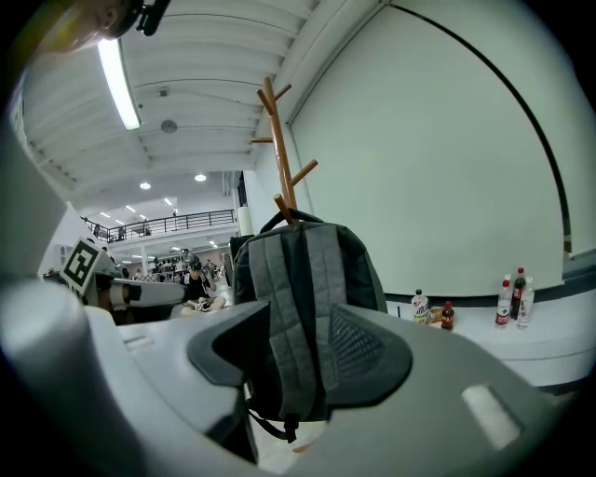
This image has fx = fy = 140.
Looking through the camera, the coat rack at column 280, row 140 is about 0.38 metres away.
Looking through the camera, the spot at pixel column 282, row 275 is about 0.25 metres away.
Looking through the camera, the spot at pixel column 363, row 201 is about 0.97 metres away.
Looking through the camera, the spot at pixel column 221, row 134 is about 1.81 metres away.
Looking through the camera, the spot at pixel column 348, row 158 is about 1.01 metres away.
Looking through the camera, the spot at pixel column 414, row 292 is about 0.71 metres away.
